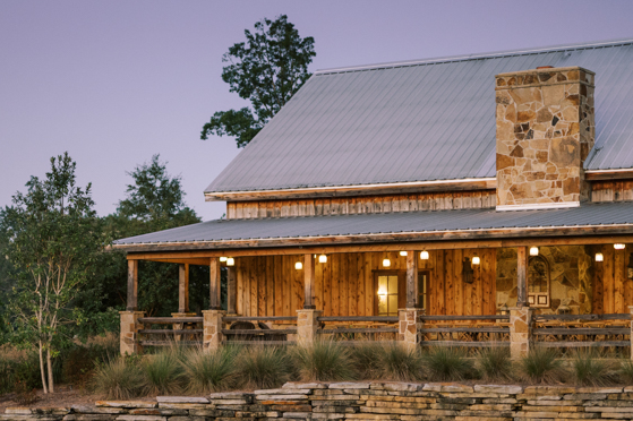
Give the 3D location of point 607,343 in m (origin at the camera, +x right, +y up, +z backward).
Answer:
(4.61, -2.12, -17.73)

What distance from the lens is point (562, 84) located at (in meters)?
21.8

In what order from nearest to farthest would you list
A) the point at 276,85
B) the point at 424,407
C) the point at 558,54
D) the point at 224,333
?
the point at 424,407, the point at 224,333, the point at 558,54, the point at 276,85

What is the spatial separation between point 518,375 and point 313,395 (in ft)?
10.2

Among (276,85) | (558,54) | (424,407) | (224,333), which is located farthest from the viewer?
(276,85)

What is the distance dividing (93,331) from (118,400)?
12.2 meters

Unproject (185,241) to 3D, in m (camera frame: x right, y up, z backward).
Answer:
(-2.58, -0.61, -21.36)

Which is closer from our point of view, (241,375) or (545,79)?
(241,375)

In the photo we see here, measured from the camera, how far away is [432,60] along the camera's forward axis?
1127 inches

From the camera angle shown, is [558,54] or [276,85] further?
[276,85]

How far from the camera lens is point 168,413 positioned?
16.6 metres

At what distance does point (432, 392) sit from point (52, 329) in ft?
23.2

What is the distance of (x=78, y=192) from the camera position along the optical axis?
20.3 metres

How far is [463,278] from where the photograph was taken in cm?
2296

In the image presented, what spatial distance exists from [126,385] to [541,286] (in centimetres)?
902

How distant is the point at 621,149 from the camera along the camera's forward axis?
22165 millimetres

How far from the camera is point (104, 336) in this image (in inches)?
882

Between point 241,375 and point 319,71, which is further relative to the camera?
point 319,71

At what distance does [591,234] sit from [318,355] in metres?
5.13

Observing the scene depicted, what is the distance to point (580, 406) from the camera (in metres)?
15.5

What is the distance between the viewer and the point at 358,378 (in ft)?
56.9

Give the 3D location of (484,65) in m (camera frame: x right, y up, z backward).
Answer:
(4.09, 3.56, -27.51)

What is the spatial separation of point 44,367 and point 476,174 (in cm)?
947
